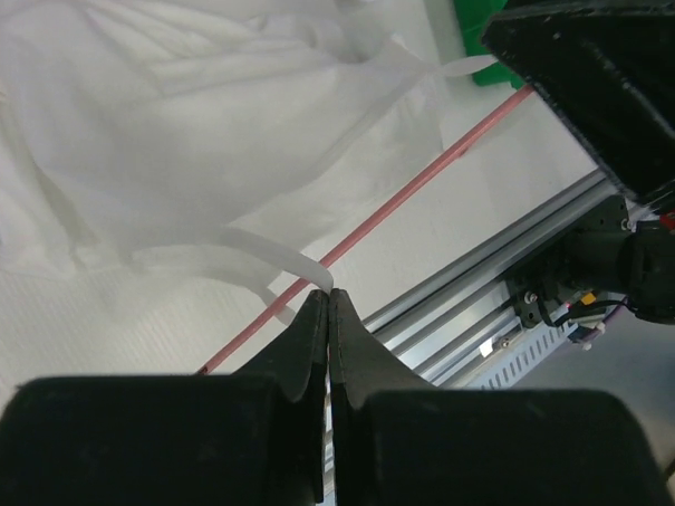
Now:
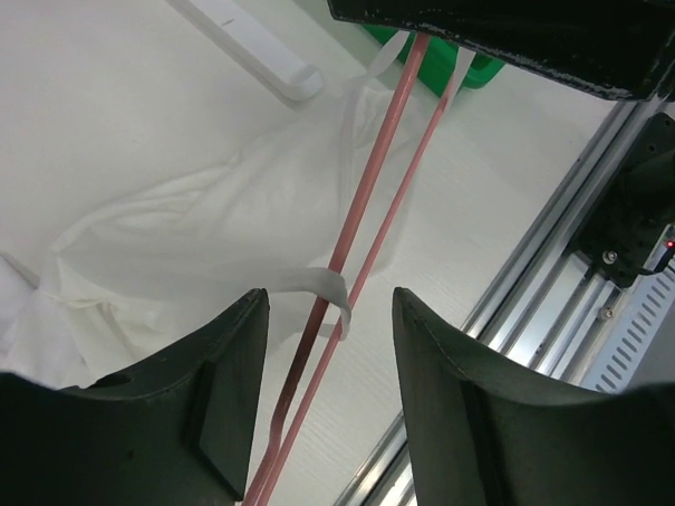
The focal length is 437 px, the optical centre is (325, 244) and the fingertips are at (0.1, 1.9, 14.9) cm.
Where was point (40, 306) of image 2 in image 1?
out of view
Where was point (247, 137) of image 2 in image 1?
[278, 7]
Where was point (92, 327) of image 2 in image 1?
[1, 127]
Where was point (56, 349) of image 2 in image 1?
out of view
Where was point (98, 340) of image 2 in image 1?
[5, 144]
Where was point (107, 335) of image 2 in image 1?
[17, 149]
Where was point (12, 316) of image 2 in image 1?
out of view
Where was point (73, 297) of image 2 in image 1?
out of view
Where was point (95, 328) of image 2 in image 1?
[5, 131]
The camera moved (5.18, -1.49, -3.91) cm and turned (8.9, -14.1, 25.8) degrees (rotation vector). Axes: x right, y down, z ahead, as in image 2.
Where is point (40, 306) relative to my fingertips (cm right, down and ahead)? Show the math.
In image 1: out of view, so can't triangulate
Depth ≈ 29.9 cm
Right of the camera ≈ -19.8 cm
Down from the camera ≈ 4.3 cm
From the fingertips = (right, down, depth) - fingertips = (-19.8, 4.3, 29.9) - (0.1, 1.9, 14.9) = (-19.9, 2.4, 15.0) cm
Between the fingers? no
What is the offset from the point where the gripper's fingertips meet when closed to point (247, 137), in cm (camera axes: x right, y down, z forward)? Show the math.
In image 1: (278, 7)
Lens distortion: small
Without the rotation = (278, 7) rotated by (-8.9, 14.1, -25.8) degrees = (306, 108)
Parallax in x = 306 - 247 = 59 px
Pixels from centre = 306 - 325 = -19 px
Depth = (focal length × move right - pixels from centre × move ahead) / parallax = (437 × 5.18 - (-19) × (-3.91)) / 59 = (2263.66 - 74.29) / 59 = 2189.37 / 59 = 37.1 cm
Right of the camera = (x - centre x) × depth / focal length = (247 - 325) × 37.1 / 437 = -6.6 cm
Down from the camera = (y - centre y) × depth / focal length = (137 - 244) × 37.1 / 437 = -9.1 cm
From the fingertips = (right, down, depth) - fingertips = (-6.6, -9.1, 37.1) - (0.1, 1.9, 14.9) = (-6.7, -11.0, 22.2) cm
Between the fingers? no
